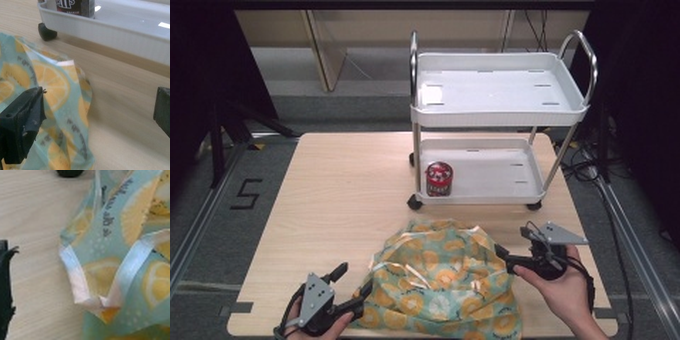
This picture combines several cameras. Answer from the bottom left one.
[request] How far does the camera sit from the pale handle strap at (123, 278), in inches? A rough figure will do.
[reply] around 6 in
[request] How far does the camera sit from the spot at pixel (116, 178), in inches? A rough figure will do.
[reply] around 11 in
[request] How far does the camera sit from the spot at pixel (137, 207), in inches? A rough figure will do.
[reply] around 7 in
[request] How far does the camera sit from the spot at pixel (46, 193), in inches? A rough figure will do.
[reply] around 12 in
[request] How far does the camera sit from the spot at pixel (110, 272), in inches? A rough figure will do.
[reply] around 7 in
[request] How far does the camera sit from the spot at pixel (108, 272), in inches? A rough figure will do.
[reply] around 7 in
